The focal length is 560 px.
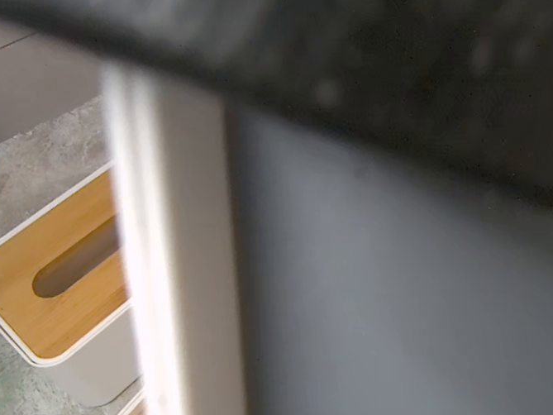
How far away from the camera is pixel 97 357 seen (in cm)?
41.4

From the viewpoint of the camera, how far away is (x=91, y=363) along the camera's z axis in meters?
0.412

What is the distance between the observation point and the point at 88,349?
0.406 meters

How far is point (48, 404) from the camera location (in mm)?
453
